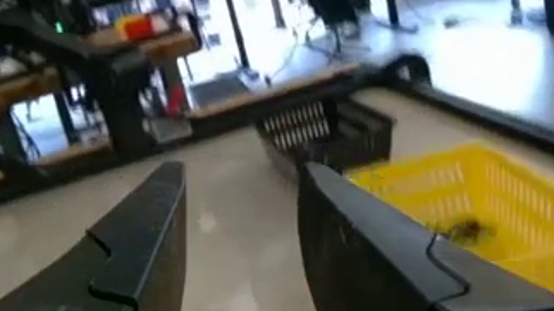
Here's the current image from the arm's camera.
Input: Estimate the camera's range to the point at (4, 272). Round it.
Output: around 22 in
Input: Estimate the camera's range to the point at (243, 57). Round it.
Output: around 163 in
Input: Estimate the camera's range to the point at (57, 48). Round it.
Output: around 29 in
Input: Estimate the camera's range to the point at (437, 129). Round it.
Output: around 27 in
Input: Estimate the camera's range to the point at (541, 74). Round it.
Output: around 131 in
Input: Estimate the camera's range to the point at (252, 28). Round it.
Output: around 164 in
